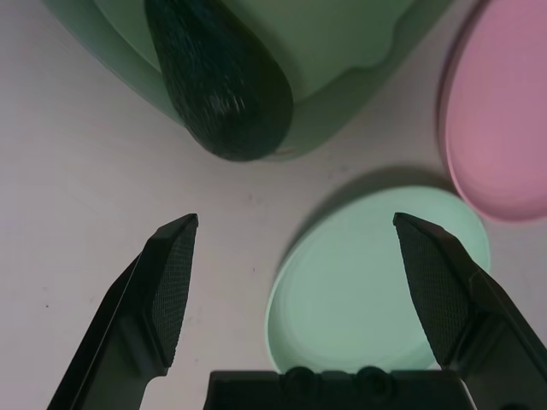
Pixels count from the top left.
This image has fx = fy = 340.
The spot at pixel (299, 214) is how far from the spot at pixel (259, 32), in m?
About 0.119 metres

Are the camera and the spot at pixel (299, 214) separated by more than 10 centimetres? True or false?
True

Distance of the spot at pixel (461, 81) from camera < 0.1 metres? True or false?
False

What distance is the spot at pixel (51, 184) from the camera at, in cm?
About 20.0 centimetres

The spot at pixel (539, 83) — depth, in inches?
About 9.3 inches

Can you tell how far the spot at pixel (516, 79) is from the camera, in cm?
About 23.1 centimetres

